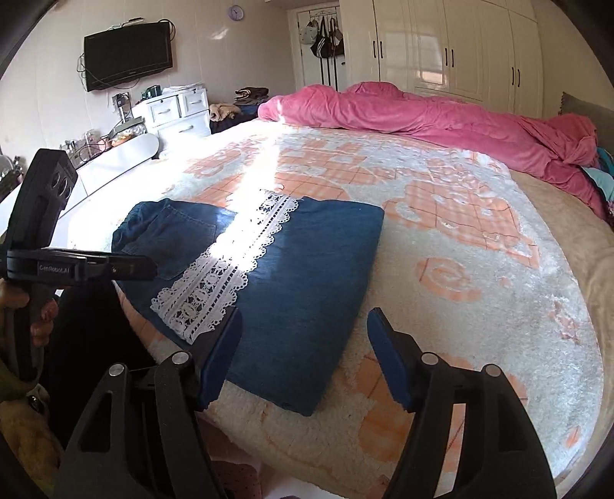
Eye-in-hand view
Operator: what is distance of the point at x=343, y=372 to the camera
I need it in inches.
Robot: Approximately 5.9 inches.
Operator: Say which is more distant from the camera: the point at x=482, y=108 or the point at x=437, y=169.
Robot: Probably the point at x=482, y=108.
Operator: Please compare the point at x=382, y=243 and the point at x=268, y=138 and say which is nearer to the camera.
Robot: The point at x=382, y=243 is in front.
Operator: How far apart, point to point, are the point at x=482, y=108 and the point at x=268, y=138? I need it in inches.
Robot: Around 35.1 inches.
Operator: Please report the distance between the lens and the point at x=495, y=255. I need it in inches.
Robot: Maybe 8.9 inches.
